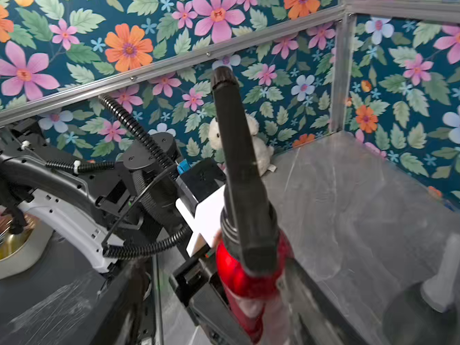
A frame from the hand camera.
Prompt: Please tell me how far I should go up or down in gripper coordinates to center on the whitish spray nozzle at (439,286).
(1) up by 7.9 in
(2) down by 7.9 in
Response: 2

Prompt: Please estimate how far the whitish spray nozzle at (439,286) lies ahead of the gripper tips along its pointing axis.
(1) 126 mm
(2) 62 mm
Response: 1

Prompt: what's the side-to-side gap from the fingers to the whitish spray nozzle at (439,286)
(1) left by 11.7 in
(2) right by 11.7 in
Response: 2

